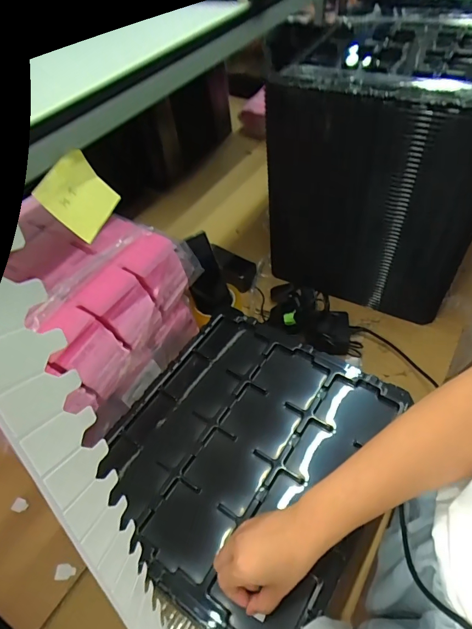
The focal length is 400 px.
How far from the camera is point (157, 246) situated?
23.75 inches

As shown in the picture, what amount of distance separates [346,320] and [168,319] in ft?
1.085

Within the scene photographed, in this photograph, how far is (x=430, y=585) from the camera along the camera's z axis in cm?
37.1

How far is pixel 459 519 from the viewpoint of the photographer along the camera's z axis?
352mm

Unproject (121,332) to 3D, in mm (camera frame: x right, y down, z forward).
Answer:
(-168, 27, 579)

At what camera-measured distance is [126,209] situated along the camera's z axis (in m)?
1.361

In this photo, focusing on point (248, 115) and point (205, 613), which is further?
point (248, 115)

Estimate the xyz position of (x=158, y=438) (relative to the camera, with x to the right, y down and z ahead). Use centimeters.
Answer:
(-10.8, 17.4, 55.6)

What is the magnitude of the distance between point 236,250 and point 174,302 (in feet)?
1.390

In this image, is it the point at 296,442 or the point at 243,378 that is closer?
the point at 296,442

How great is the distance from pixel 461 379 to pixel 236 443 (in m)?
0.305

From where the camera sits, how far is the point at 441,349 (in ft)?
2.408

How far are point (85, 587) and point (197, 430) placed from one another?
0.267m

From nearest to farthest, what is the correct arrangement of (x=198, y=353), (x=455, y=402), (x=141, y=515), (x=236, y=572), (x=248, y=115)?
(x=455, y=402)
(x=236, y=572)
(x=141, y=515)
(x=198, y=353)
(x=248, y=115)

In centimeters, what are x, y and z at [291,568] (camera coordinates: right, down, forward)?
(5.4, 24.5, 38.2)

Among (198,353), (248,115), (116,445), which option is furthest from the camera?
(248,115)

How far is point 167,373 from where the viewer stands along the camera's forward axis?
613 mm

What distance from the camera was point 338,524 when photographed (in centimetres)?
37.6

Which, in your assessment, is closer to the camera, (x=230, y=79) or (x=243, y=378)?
(x=243, y=378)

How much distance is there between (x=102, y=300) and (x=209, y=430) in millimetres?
232

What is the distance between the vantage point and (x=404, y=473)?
1.192 feet

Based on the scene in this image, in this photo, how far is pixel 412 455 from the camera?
0.360 metres

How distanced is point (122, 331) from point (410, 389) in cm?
48.5
